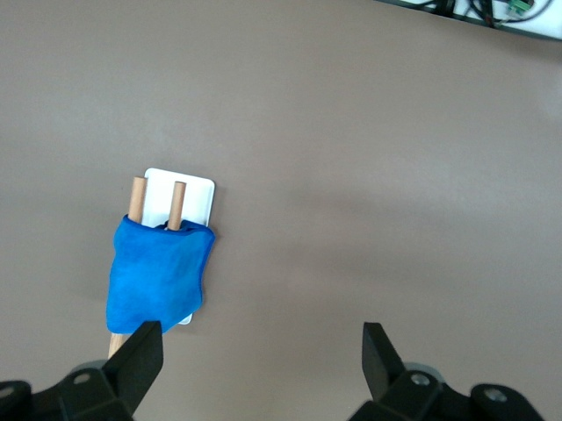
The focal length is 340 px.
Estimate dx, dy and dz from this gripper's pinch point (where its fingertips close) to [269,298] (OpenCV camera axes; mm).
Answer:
(-14, 79, 404)

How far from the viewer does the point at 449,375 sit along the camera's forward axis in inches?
23.93

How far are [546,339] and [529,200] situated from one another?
260mm

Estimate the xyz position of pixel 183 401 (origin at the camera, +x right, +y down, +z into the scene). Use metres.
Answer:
(-0.173, 0.324, 0.584)

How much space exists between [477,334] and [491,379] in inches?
3.70

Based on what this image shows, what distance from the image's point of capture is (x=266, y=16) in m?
0.51

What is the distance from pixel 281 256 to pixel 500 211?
377mm

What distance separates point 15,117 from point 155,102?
20.9 cm

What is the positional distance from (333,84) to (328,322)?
390 millimetres

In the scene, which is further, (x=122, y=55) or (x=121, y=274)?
(x=122, y=55)

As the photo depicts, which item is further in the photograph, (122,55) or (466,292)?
(466,292)

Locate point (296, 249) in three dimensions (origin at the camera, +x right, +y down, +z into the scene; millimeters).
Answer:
(21, 58, 559)

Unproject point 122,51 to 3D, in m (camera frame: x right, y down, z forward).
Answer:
(-0.240, -0.243, 0.502)

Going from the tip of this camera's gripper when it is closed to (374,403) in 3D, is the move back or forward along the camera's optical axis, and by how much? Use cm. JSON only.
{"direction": "back", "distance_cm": 7.4}

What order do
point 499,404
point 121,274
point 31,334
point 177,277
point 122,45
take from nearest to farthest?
point 499,404 < point 121,274 < point 177,277 < point 122,45 < point 31,334

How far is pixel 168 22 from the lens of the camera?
1.644ft

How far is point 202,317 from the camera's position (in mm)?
566

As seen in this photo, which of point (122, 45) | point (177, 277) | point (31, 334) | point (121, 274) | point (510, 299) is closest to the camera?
point (121, 274)

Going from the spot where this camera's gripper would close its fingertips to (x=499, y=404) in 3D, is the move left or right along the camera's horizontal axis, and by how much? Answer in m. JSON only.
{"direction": "right", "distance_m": 0.069}

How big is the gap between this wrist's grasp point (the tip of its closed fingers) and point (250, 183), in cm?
39.4

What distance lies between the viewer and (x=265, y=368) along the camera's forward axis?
0.58m

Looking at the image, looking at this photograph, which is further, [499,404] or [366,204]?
[366,204]

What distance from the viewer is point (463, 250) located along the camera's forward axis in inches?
22.71

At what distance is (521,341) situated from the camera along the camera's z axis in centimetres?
60.7

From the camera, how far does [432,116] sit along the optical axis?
54.3 cm

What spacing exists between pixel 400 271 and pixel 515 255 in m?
0.20

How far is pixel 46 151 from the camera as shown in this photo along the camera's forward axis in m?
0.52
